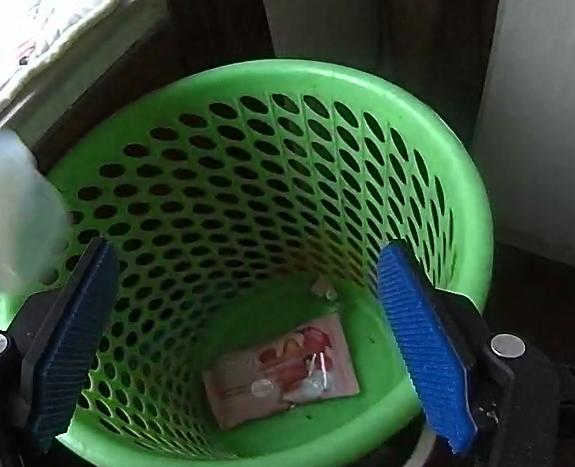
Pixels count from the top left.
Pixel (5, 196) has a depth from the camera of 16.3 cm.
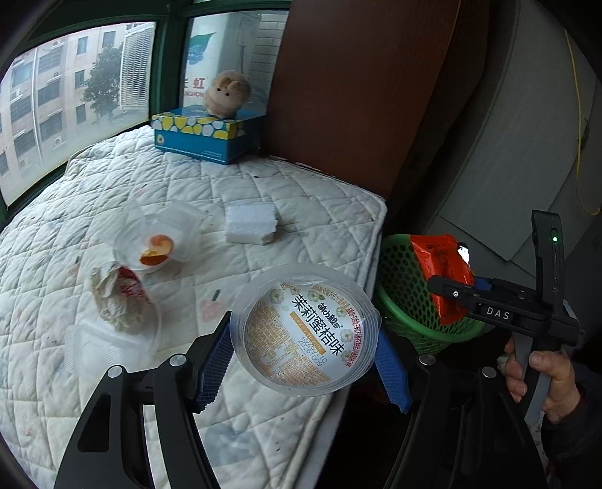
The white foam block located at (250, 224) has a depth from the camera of 27.4 cm.
